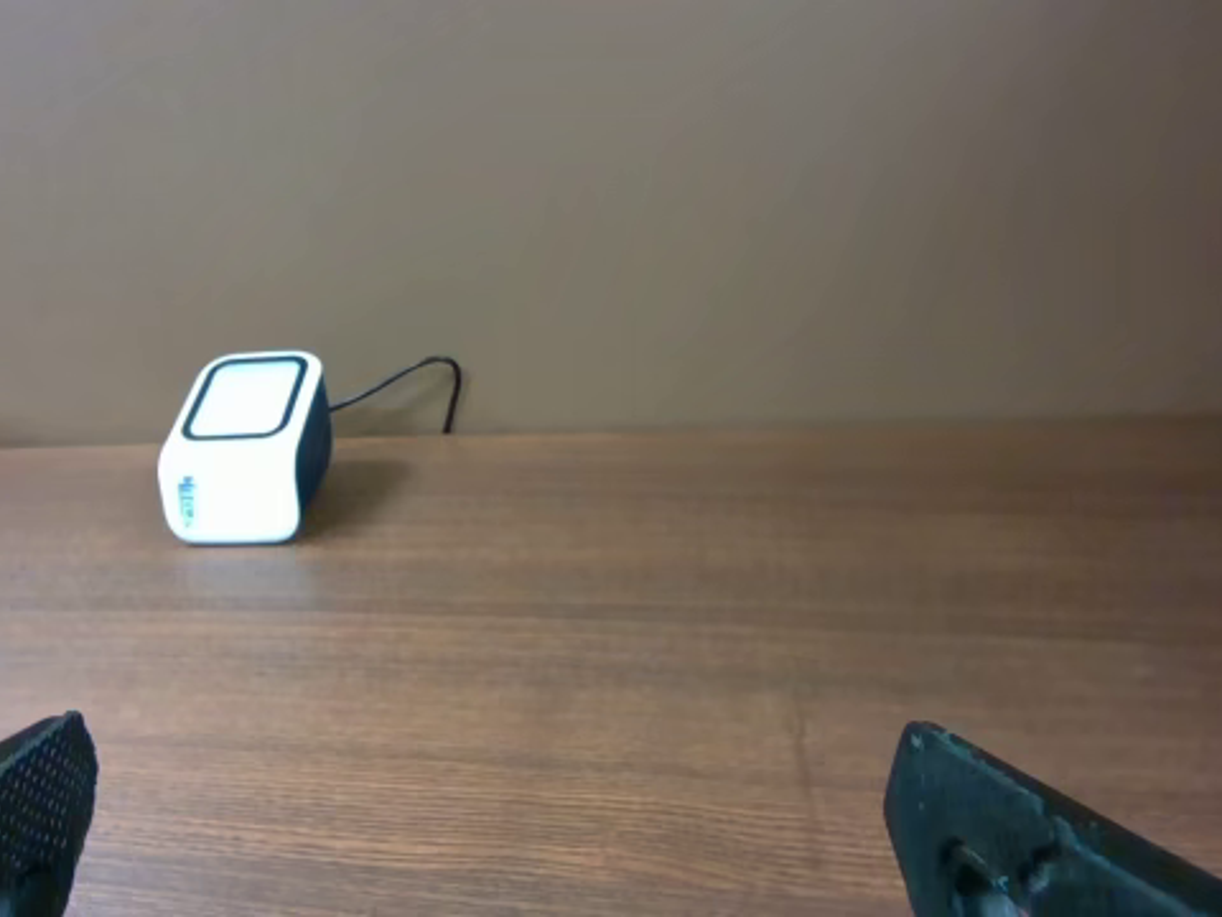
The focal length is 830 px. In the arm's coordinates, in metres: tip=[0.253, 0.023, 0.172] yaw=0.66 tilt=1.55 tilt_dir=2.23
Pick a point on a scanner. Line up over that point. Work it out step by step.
Scanner: pixel (248, 452)
Where the gripper would land: below the image
Gap right in the image ≈ -0.163 m
Gap up in the image ≈ 0.385 m
Image right, in the arm's axes = (cos(yaw), sin(yaw)) = (cos(0.66), sin(0.66)) = (0.790, 0.613)
Image up, in the arm's axes = (-sin(yaw), cos(yaw)) = (-0.613, 0.790)
Move = gap right × image right + gap up × image up = -0.163 × (0.790, 0.613) + 0.385 × (-0.613, 0.790) = (-0.365, 0.204) m
New position = tip + move = (0.253, 0.023) + (-0.365, 0.204) = (-0.112, 0.227) m
Distance to move = √((-0.365)² + 0.204²) = 0.418 m
Lined up before moving (within 0.02 m)? 0.418 ≥ 0.02, so no
